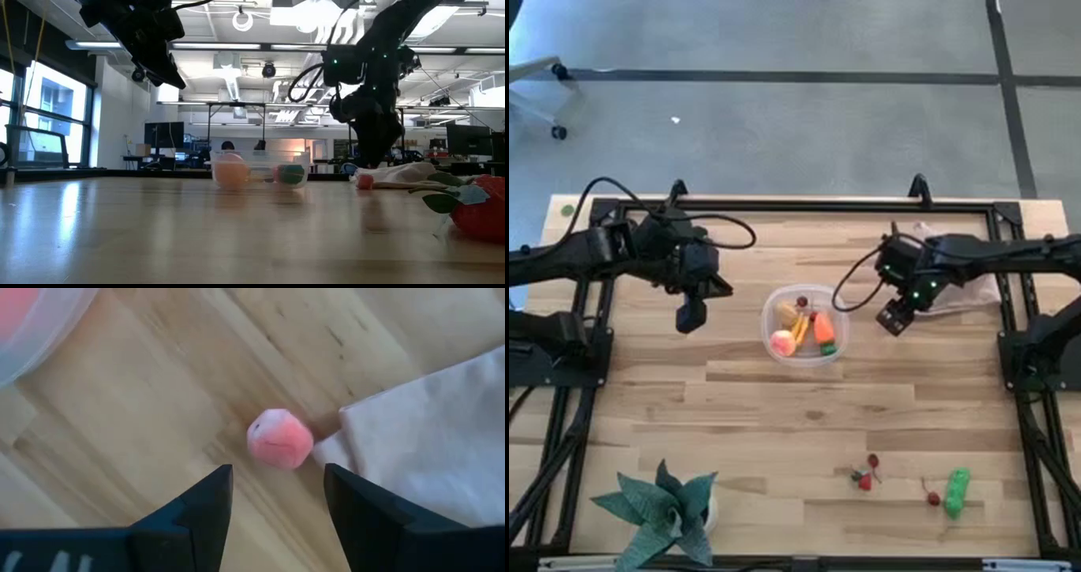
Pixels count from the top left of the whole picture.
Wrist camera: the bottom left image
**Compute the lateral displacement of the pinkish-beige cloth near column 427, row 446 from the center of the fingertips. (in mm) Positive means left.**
-80

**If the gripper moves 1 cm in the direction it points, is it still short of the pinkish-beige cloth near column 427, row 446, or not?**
Yes

